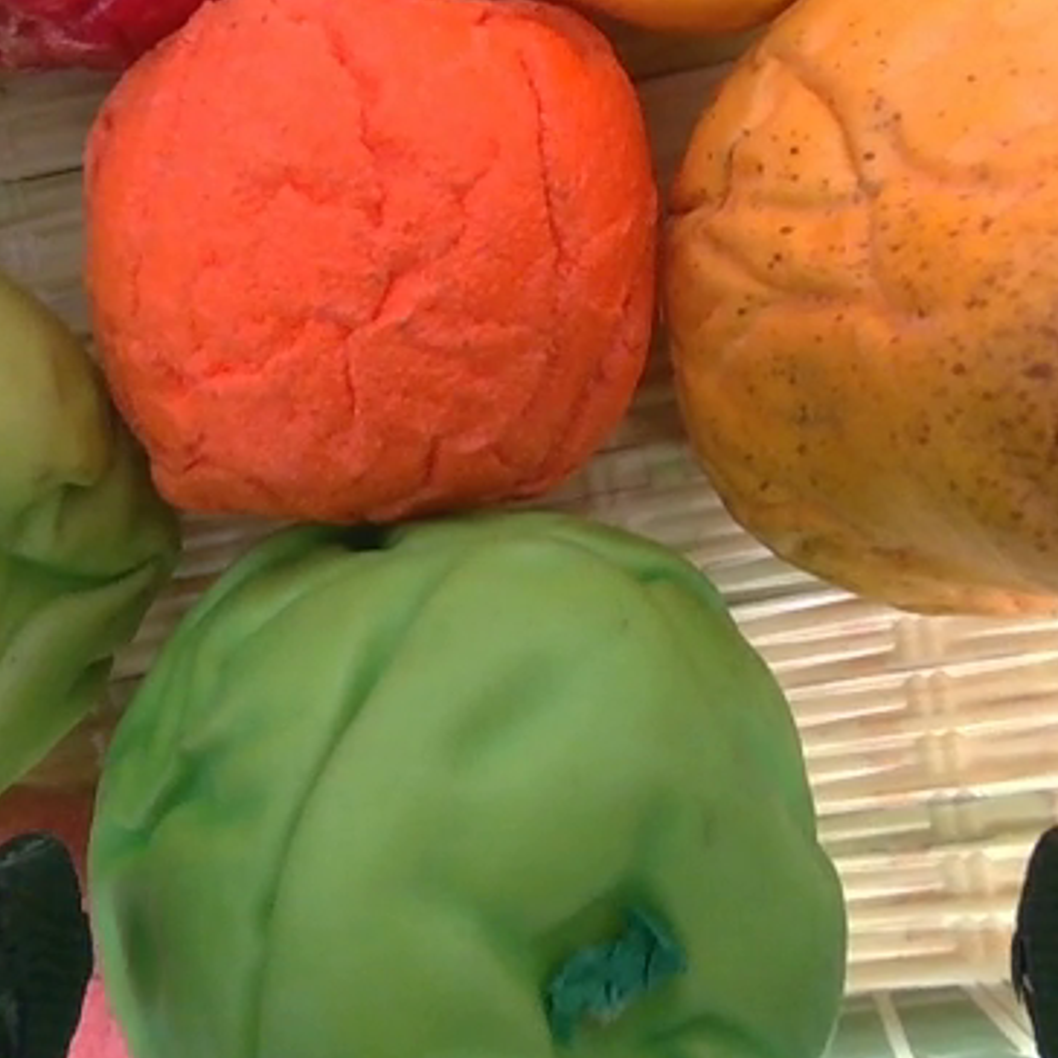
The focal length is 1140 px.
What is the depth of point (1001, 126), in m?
0.086
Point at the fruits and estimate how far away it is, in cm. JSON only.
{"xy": [373, 245], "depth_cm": 9.3}
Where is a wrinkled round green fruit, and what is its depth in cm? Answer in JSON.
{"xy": [463, 853], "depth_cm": 8.2}
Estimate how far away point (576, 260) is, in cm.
10.2
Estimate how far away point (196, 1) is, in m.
0.109
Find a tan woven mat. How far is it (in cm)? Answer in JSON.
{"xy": [983, 736], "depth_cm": 14.1}
